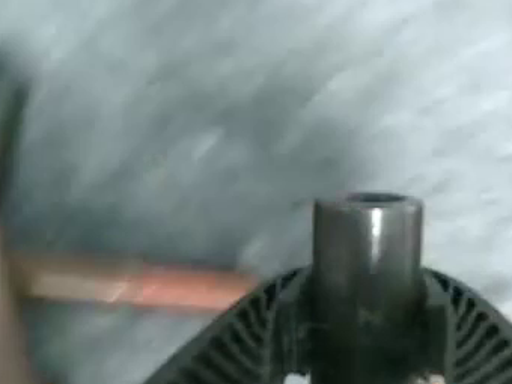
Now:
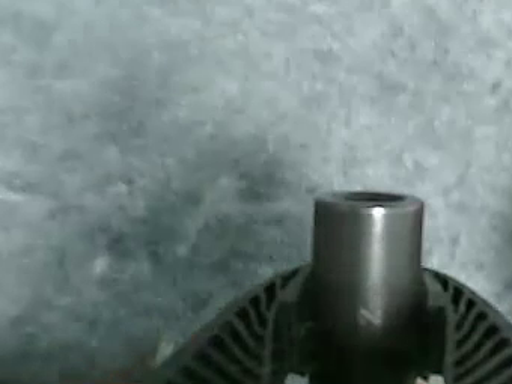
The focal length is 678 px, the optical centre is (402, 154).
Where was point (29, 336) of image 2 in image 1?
[119, 202]
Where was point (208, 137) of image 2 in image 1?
[323, 29]
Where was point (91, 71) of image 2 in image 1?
out of view
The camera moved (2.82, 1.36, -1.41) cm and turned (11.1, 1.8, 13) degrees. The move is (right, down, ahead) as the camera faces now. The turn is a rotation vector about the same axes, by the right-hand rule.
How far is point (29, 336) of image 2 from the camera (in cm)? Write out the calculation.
In image 1: (119, 202)
Lens distortion: small
With the camera's turn undone = (119, 202) rotated by (-11.1, -1.8, -13) degrees = (115, 408)
Shift in x = 115 - 29 = 86 px
Pixels from centre = 115 - 402 = -287 px
Depth = (focal length × move right - pixels from centre × move ahead) / shift = (678 × 2.82 - (-287) × (-1.41)) / 86 = (1911.96 - 404.67) / 86 = 1507.29 / 86 = 17.5 cm
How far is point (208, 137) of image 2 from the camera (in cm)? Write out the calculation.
In image 1: (323, 29)
Lens distortion: small
With the camera's turn undone = (323, 29) rotated by (-11.1, -1.8, -13) degrees = (292, 183)
Shift in x = 292 - 208 = 84 px
Pixels from centre = 292 - 402 = -110 px
Depth = (focal length × move right - pixels from centre × move ahead) / shift = (678 × 2.82 - (-110) × (-1.41)) / 84 = (1911.96 - 155.1) / 84 = 1756.86 / 84 = 20.9 cm
